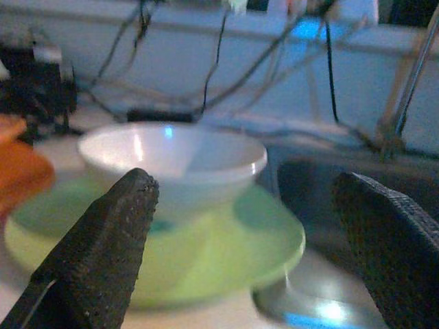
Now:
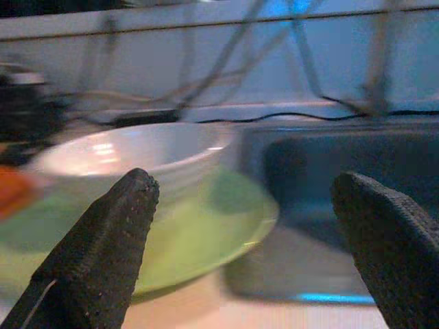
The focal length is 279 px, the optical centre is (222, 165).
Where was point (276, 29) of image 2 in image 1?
[306, 52]
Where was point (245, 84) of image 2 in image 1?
[265, 99]
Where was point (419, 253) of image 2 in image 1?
on the gripper
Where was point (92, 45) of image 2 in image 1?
[121, 33]
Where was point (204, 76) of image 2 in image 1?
[227, 84]
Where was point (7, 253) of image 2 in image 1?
[37, 237]
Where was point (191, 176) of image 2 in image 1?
[233, 188]
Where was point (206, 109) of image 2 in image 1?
[222, 116]
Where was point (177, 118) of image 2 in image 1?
[195, 120]
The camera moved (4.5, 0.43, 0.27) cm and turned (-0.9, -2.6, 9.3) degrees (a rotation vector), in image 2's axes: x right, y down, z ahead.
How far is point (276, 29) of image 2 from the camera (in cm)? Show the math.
Same point in image 1: (306, 52)
Lens distortion: small
Corrected for the turn = (306, 52) rotated by (0.9, 2.6, -9.3) degrees = (300, 32)
Shift in x = 300 − 276 = 24 px
Pixels from centre = 300 − 222 = 78 px
Depth = (focal length × move right − pixels from centre × move ahead) / shift = (279 × 4.5 − 78 × 0.27) / 24 = (1255.5 − 21.06) / 24 = 1234.44 / 24 = 51.4 cm
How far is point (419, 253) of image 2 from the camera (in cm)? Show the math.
Same point in image 1: it moves with the camera, so can't triangulate
Depth by eye ≈ 6.1 cm
